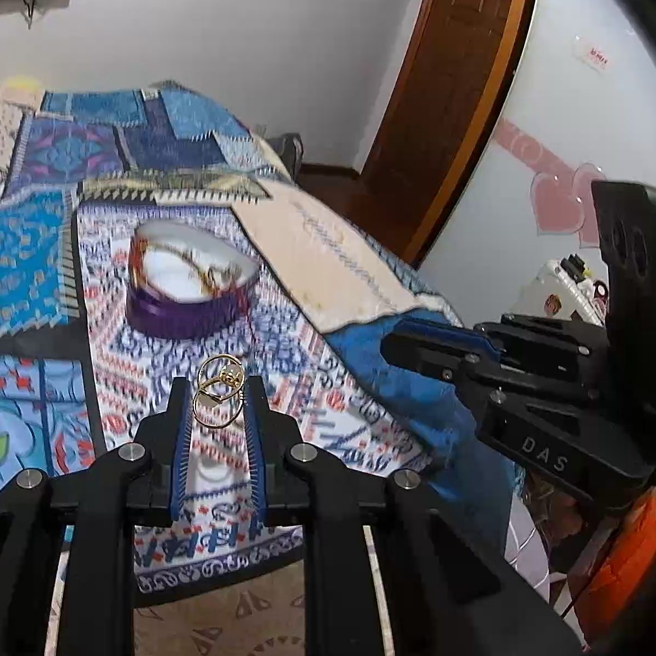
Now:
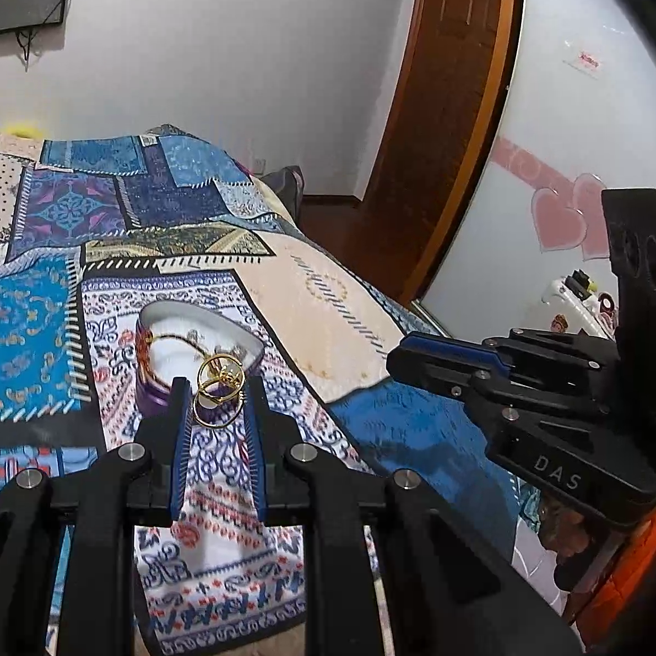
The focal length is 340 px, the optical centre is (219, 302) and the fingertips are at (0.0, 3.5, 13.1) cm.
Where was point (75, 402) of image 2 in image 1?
[63, 317]
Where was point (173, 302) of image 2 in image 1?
[169, 224]
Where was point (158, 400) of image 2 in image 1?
[150, 307]
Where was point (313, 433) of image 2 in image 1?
[308, 356]
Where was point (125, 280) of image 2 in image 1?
[122, 209]
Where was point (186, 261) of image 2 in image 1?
[183, 195]
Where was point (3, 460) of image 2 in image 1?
out of view
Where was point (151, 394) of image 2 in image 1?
[142, 299]
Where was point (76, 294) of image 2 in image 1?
[71, 219]
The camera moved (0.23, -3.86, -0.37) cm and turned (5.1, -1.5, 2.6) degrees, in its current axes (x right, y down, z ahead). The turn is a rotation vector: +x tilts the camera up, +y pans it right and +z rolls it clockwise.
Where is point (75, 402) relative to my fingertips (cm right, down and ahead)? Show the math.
In image 1: (63, 317)
Lens distortion: too large to triangulate
Estimated depth ≈ 22.7 cm
Right of the camera ≈ -10.6 cm
Down from the camera ≈ 7.4 cm
Offset = (right, down, depth) - fingertips = (-10.6, 7.4, 22.7) - (0.0, 3.5, 13.1) = (-10.6, 3.9, 9.6) cm
Is that point where the fingertips would close? no
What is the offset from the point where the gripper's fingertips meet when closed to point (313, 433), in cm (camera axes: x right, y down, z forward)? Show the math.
In image 1: (308, 356)
Lens distortion: too large to triangulate
Estimated depth ≈ 22.3 cm
Right of the camera ≈ 6.7 cm
Down from the camera ≈ 9.3 cm
Offset = (right, down, depth) - fingertips = (6.7, 9.3, 22.3) - (0.0, 3.5, 13.1) = (6.7, 5.8, 9.2) cm
Is that point where the fingertips would close? no
